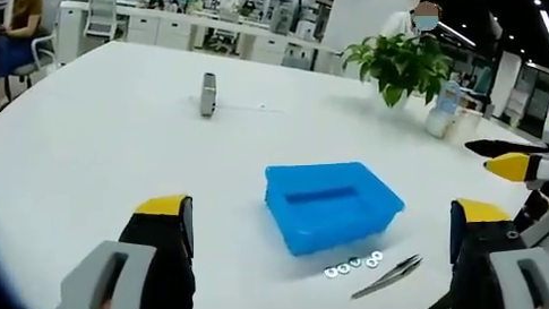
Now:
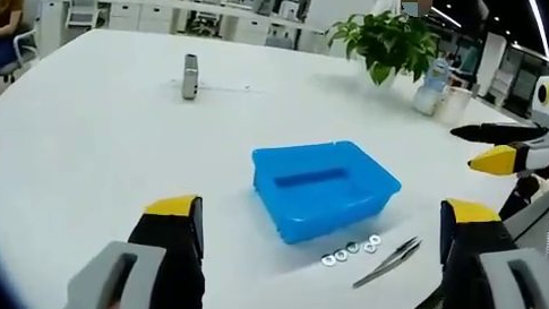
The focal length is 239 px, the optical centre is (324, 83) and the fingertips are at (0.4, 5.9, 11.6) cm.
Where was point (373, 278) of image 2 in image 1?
[373, 290]
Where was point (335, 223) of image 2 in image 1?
[340, 238]
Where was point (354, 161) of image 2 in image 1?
[362, 181]
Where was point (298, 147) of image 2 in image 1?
[309, 166]
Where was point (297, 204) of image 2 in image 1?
[305, 219]
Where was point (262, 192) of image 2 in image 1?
[272, 207]
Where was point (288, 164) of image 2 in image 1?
[299, 182]
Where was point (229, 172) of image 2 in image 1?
[241, 186]
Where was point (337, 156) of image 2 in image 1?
[346, 176]
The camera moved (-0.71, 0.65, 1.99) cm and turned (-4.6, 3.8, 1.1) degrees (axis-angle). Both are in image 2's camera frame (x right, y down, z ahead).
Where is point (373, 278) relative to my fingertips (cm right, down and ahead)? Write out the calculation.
Same point in image 1: (373, 290)
Lens distortion: too large to triangulate
Depth by eye: about 18.8 cm
Right of the camera: about 5.2 cm
Down from the camera: about 20.7 cm
From the fingertips = (right, down, depth) - fingertips = (5.2, 20.7, 18.8) - (0.4, 5.9, 11.6) = (4.8, 14.8, 7.2) cm
Between the fingers? no
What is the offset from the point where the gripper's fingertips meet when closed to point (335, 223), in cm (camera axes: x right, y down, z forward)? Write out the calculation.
Same point in image 1: (340, 238)
Lens distortion: too large to triangulate
Depth by eye: about 23.4 cm
Right of the camera: about 1.3 cm
Down from the camera: about 15.6 cm
From the fingertips = (right, down, depth) - fingertips = (1.3, 15.6, 23.4) - (0.4, 5.9, 11.6) = (0.9, 9.7, 11.8) cm
Between the fingers? no
